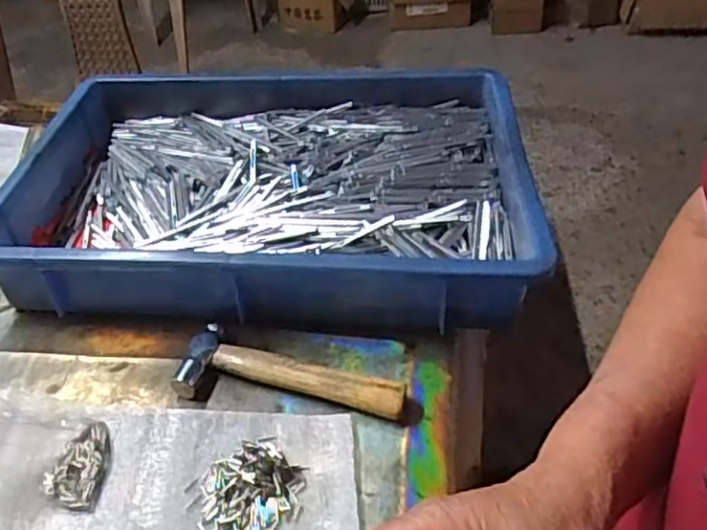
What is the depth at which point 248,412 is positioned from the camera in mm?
448

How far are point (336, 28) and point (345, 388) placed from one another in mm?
1709

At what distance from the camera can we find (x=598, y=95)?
161.3cm

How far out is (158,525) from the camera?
39.0cm

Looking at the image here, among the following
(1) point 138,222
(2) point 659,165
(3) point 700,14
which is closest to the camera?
(1) point 138,222

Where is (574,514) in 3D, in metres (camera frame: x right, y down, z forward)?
(0.085, 0.096, 0.282)

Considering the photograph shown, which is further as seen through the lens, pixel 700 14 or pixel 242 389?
pixel 700 14

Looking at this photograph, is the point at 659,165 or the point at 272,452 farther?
the point at 659,165

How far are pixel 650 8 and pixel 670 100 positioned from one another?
0.333 m

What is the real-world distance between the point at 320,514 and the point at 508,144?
31.9 centimetres

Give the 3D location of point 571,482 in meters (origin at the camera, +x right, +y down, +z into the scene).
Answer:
(0.088, 0.088, 0.294)

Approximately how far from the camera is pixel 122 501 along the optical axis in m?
0.402

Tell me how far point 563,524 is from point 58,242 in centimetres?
46.4

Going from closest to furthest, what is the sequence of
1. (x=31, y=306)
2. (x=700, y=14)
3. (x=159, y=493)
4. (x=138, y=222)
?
(x=159, y=493)
(x=31, y=306)
(x=138, y=222)
(x=700, y=14)

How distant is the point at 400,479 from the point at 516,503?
0.484 ft

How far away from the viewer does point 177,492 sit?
0.405 m

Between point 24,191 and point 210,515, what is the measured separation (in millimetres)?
321

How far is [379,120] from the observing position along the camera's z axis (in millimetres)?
621

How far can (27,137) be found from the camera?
0.644 metres

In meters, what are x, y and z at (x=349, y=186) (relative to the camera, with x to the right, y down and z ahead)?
(-0.005, -0.068, 0.555)

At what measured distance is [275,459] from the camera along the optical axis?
42.3 cm

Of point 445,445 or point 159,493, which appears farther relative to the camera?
point 445,445

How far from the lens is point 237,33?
1927mm
